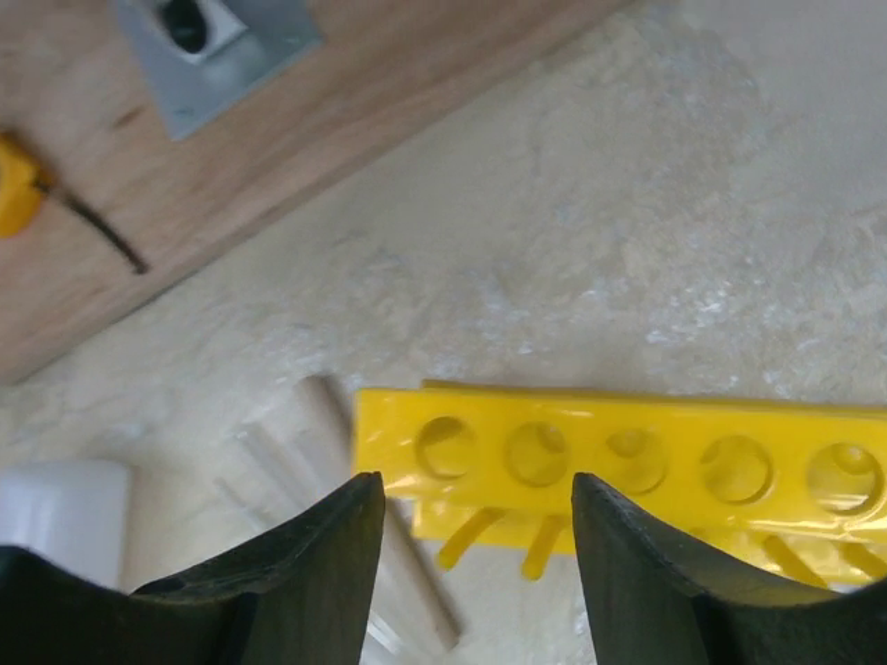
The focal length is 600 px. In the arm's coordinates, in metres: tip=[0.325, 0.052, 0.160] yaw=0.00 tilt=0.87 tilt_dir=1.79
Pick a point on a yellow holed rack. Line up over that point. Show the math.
Yellow holed rack: pixel (858, 509)
Going straight down, the gripper lands at: (519, 463)
Error right in the image ≈ 0.108 m
Error up in the image ≈ -0.013 m
Image right, in the arm's axes = (cos(yaw), sin(yaw)) = (cos(0.00), sin(0.00)) = (1.000, 0.000)
Image up, in the arm's axes = (-sin(yaw), cos(yaw)) = (0.000, 1.000)
Move = error right × image right + error up × image up = 0.108 × (1.000, 0.000) + (-0.013) × (0.000, 1.000) = (0.108, -0.013) m
Target = tip + move = (0.325, 0.052) + (0.108, -0.013) = (0.433, 0.039) m
Distance to move = √(0.108² + (-0.013)²) = 0.109 m
Lined up already (within 0.02 m)? 0.109 ≥ 0.02, so no
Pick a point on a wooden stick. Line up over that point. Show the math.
Wooden stick: pixel (315, 394)
Going straight down, the gripper lands at: (519, 463)
Error right in the image ≈ -0.125 m
Error up in the image ≈ 0.026 m
Image right, in the arm's axes = (cos(yaw), sin(yaw)) = (cos(0.00), sin(0.00)) = (1.000, 0.000)
Image up, in the arm's axes = (-sin(yaw), cos(yaw)) = (0.000, 1.000)
Move = error right × image right + error up × image up = -0.125 × (1.000, 0.000) + 0.026 × (0.000, 1.000) = (-0.125, 0.026) m
Target = tip + move = (0.325, 0.052) + (-0.125, 0.026) = (0.200, 0.078) m
Distance to move = √((-0.125)² + 0.026²) = 0.128 m
Lined up already (within 0.02 m)? 0.128 ≥ 0.02, so no
